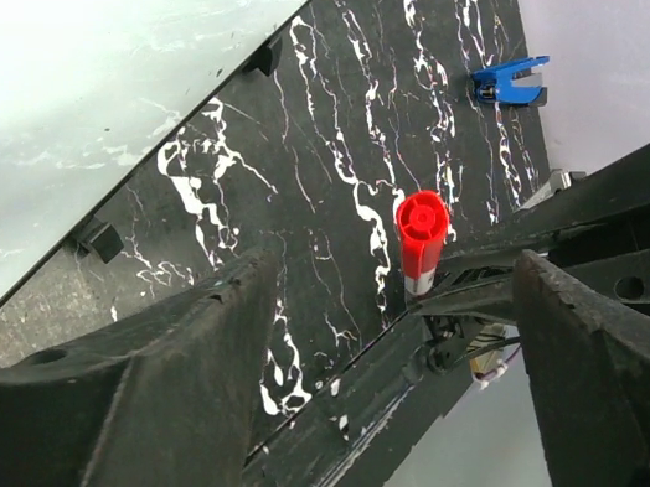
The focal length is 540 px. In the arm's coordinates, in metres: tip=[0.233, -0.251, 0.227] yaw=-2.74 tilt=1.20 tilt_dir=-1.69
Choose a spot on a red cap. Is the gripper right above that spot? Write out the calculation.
Red cap: at (423, 219)
Going straight down, the gripper lands at: (95, 244)
Offset right in the picture ≈ -0.013 m (measured in the arm's xy plane; from this camera angle, the point appears right of the landing spot)
Offset up in the picture ≈ 0.010 m
Picture right, in the arm's axes = (cos(yaw), sin(yaw)) = (cos(-2.74), sin(-2.74)) = (-0.920, -0.391)
Picture up, in the arm's axes = (-sin(yaw), cos(yaw)) = (0.391, -0.920)
Move = offset right × picture right + offset up × picture up = -0.013 × (-0.920, -0.391) + 0.010 × (0.391, -0.920) = (0.016, -0.004) m
Goal = tip + move = (0.233, -0.251) + (0.016, -0.004) = (0.249, -0.255) m
Distance to move = √(0.016² + (-0.004)²) = 0.016 m
Lined up (within 0.02 m)? 0.016 < 0.02, so yes
